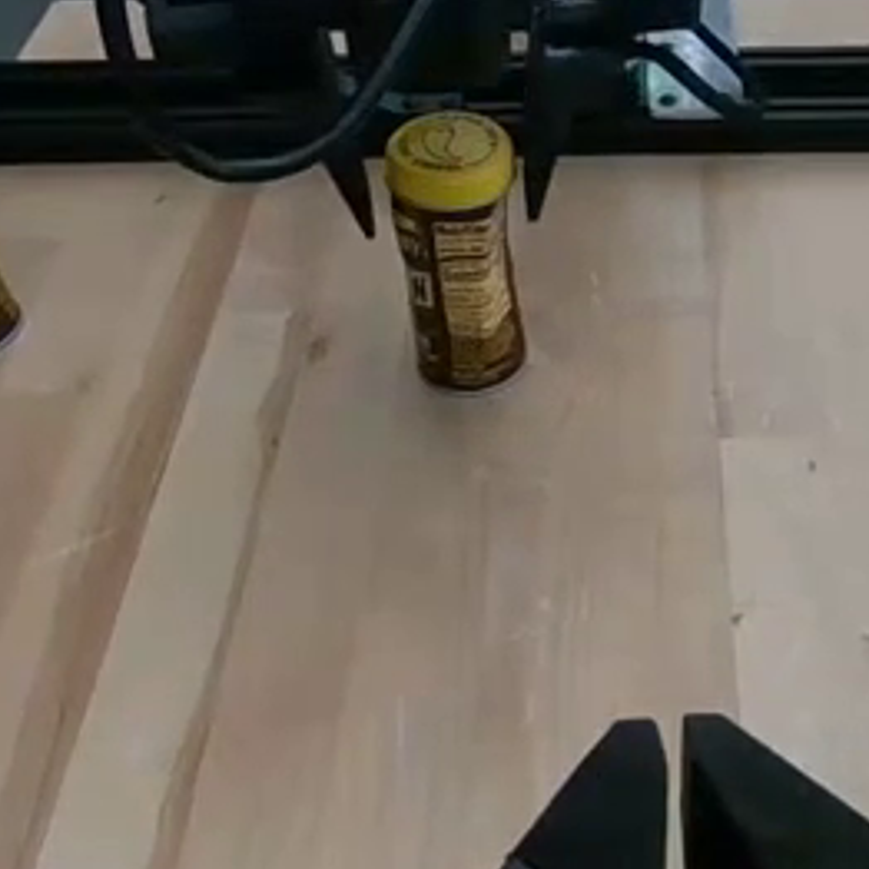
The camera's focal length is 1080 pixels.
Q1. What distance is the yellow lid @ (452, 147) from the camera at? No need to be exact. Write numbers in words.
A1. forty centimetres

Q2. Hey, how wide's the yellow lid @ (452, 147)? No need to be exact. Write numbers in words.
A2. five centimetres

